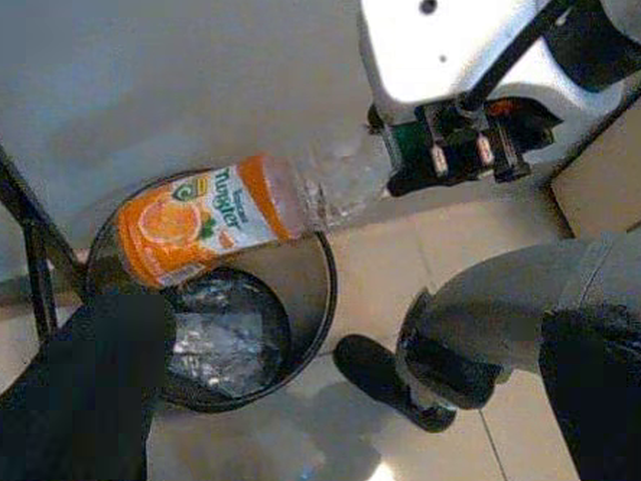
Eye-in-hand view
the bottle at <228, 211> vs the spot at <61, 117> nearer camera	the bottle at <228, 211>
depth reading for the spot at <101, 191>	63.2 centimetres
